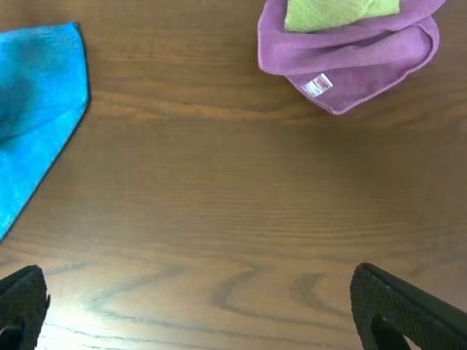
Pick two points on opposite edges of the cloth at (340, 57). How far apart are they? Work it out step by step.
Physical size ~ 21.6 cm
Opposite edges: (259, 57), (432, 57)
Apparent size = 432 - 259 = 173 px
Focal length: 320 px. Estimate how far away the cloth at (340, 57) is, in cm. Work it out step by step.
Distance = focal length * physical size / apparent size = 320 * 21.6 / 173 = 40.0 cm
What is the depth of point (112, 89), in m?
0.406
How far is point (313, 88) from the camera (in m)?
0.390
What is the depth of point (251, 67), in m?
0.411
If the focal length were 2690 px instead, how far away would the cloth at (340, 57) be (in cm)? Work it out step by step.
Distance = focal length * physical size / apparent size = 2690 * 21.6 / 173 = 335.9 cm
